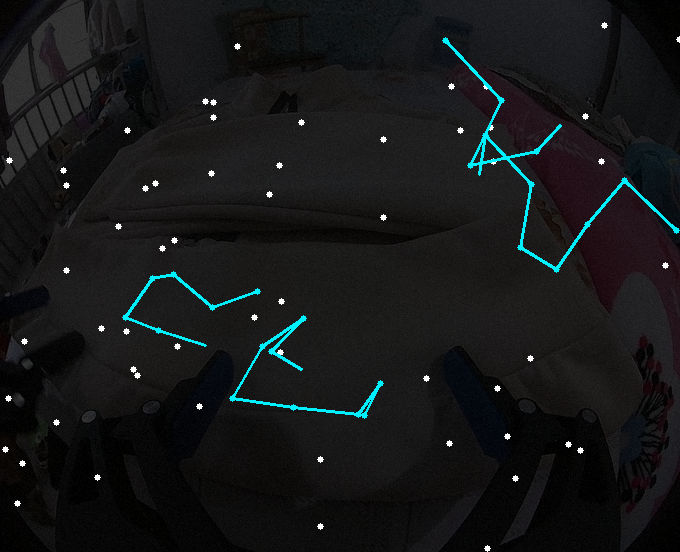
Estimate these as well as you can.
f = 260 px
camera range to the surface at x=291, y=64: 96cm
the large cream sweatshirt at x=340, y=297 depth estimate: 13cm
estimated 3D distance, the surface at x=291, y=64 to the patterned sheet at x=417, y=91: 102cm
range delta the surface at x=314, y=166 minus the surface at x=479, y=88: -20cm
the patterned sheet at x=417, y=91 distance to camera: 36cm
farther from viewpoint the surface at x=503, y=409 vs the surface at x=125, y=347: The surface at x=125, y=347
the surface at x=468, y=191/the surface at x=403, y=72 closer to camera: The surface at x=468, y=191
